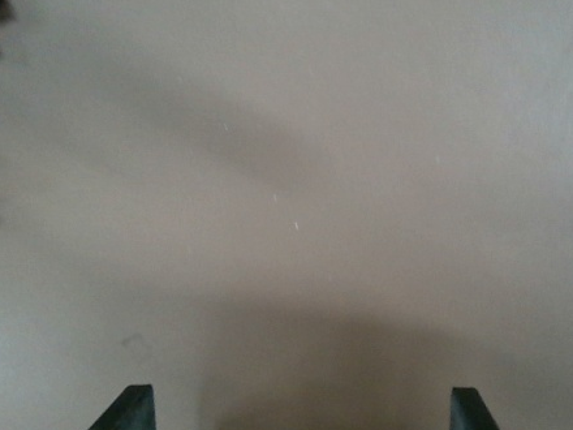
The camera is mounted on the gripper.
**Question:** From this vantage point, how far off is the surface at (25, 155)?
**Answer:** About 385 millimeters.

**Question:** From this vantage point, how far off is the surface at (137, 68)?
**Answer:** About 349 millimeters.

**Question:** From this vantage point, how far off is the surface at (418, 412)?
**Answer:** About 407 millimeters.

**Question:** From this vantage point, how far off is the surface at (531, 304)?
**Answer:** About 359 millimeters.

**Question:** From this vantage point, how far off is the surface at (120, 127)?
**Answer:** About 365 millimeters.

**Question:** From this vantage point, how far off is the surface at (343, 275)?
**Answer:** About 376 millimeters.

